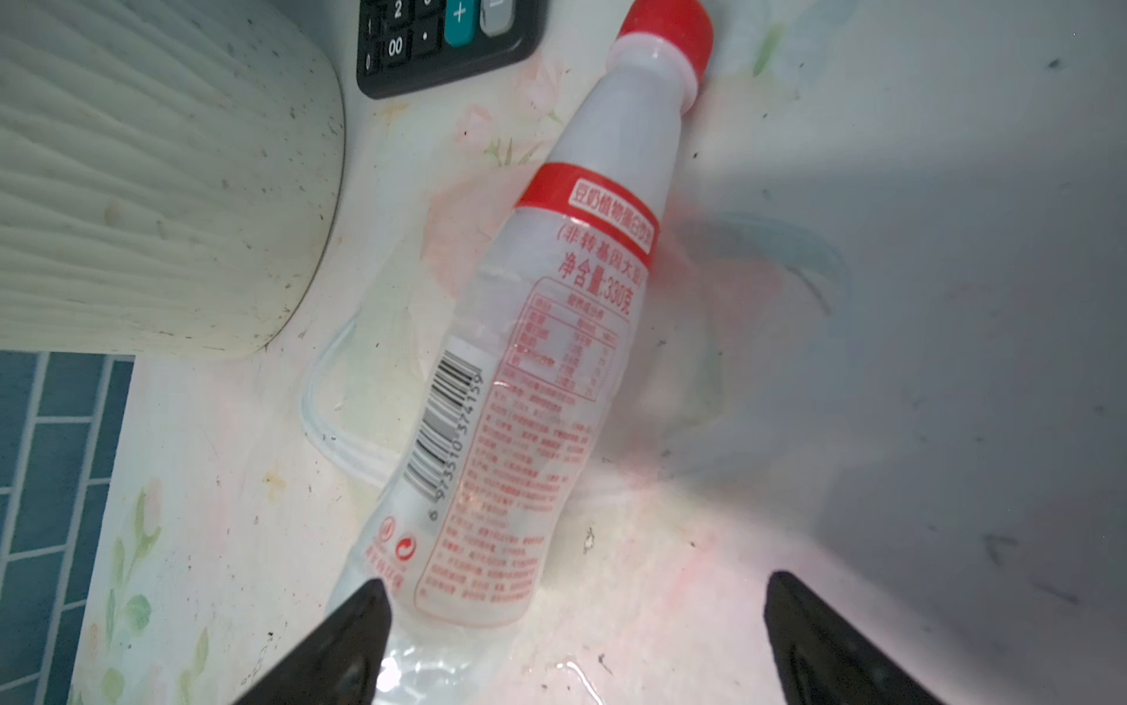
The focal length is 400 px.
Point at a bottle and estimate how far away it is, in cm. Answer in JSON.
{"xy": [526, 378], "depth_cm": 10.0}
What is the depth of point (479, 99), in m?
0.191
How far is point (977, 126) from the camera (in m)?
0.103
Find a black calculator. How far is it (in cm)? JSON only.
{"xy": [428, 42], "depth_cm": 18.8}
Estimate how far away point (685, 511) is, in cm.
12.8
